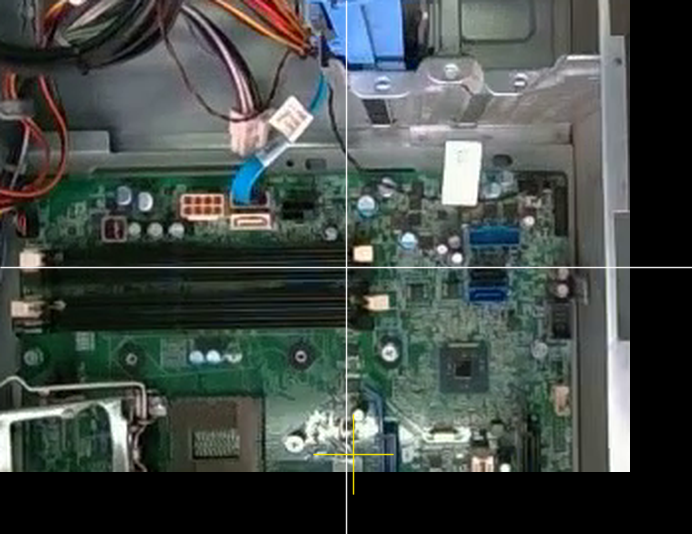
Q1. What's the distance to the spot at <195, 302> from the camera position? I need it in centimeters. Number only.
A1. 35.0

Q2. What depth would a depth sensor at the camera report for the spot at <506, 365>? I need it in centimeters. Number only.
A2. 33.7

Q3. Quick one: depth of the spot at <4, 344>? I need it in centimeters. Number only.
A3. 37.6

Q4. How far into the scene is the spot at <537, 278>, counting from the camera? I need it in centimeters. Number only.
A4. 33.4

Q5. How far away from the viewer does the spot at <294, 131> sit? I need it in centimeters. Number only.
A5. 29.7

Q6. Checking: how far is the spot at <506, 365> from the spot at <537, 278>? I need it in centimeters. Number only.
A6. 4.1

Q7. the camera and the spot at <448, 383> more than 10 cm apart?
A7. yep

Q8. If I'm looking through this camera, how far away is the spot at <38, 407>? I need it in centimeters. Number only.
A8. 34.4

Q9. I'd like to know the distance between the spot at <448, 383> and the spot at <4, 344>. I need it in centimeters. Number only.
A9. 20.2

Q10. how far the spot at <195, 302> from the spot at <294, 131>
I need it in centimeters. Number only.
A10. 9.6

